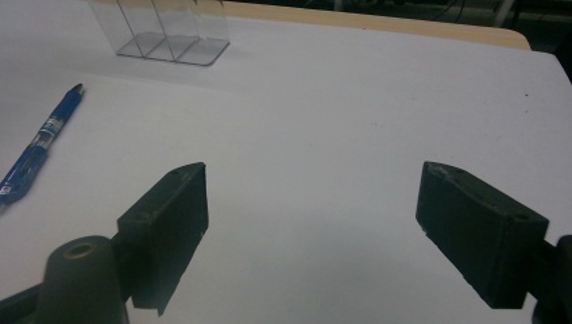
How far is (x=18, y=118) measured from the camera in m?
0.27

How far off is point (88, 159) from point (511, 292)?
269mm

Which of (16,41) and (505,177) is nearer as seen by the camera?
(505,177)

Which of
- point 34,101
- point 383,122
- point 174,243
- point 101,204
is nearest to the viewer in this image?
point 174,243

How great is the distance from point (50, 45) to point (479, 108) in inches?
19.27

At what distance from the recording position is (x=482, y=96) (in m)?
0.26

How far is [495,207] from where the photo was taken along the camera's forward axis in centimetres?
6.7

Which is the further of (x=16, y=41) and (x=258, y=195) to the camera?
(x=16, y=41)

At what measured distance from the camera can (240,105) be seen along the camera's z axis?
0.881ft

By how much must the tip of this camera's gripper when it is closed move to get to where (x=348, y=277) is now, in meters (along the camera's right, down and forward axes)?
(0.027, 0.059, 0.054)

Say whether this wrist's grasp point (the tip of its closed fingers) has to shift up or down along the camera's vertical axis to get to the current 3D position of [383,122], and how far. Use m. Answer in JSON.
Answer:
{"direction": "up", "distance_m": 0.040}

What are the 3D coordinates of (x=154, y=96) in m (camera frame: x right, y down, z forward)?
(-0.127, -0.063, 0.285)

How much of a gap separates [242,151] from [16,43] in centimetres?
36.6

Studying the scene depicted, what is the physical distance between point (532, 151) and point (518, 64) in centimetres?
12.6

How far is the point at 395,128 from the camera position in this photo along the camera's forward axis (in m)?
0.24

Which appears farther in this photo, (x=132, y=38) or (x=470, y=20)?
(x=470, y=20)

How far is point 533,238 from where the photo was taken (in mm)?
63

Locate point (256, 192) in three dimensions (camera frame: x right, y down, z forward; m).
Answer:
(-0.020, 0.022, 0.206)

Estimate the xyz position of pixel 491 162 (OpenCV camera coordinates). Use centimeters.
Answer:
(15.3, 0.1, 21.6)

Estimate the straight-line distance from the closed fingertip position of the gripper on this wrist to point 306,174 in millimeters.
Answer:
102

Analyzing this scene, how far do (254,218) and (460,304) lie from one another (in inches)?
4.97

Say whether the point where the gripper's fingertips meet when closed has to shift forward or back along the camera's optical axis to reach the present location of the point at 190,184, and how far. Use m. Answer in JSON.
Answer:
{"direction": "back", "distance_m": 0.029}

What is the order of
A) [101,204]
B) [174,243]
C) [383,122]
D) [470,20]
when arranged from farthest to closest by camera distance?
1. [470,20]
2. [383,122]
3. [101,204]
4. [174,243]

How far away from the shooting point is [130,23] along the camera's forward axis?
299mm

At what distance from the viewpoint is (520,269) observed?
65mm

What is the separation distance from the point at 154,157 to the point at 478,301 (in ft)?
0.77

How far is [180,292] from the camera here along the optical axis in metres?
0.16
